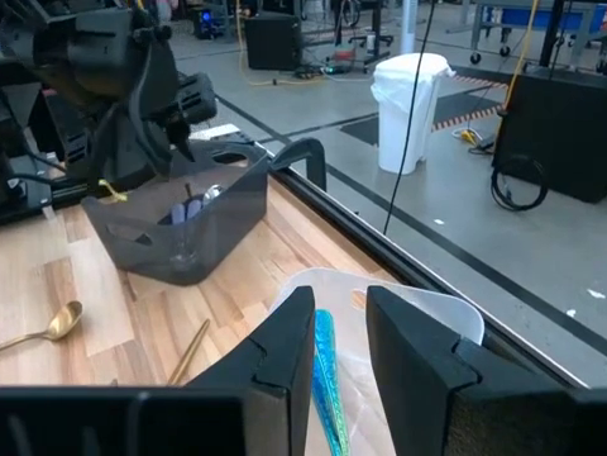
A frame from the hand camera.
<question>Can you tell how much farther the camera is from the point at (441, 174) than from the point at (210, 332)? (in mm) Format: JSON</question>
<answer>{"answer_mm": 2061}</answer>
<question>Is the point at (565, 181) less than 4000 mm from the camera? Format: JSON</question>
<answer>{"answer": true}</answer>
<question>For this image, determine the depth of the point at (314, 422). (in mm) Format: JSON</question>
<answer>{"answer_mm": 300}</answer>
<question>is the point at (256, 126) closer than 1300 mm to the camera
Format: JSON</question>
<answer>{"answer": false}</answer>
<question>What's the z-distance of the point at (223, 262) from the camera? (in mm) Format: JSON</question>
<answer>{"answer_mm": 464}</answer>
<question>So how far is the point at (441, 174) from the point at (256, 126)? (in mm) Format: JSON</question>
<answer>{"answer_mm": 1501}</answer>
